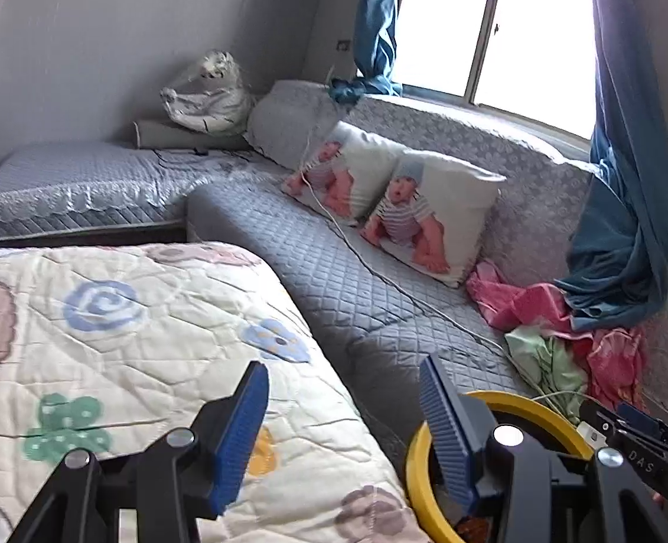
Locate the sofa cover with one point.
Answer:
(344, 283)

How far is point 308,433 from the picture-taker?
302 mm

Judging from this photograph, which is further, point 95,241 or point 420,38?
point 420,38

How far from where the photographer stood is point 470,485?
0.226 ft

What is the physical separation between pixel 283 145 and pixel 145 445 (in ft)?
5.892

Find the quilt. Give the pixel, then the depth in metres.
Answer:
(49, 348), 0.303 metres

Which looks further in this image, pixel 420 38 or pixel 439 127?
pixel 420 38

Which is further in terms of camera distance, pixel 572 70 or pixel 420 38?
pixel 420 38

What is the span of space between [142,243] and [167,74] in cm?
125.2

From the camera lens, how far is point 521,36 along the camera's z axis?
1308mm

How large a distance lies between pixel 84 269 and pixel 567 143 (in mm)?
1564

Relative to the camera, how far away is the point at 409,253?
3.482ft

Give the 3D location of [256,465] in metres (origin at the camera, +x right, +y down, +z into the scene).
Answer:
(-0.064, 0.157, 0.260)

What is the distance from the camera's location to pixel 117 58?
1.569 m

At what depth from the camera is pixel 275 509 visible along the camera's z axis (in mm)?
228

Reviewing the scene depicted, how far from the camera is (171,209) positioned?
4.247ft

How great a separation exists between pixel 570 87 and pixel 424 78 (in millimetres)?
815

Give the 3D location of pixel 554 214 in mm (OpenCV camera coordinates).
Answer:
(660, -175, 936)

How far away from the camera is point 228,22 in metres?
1.853
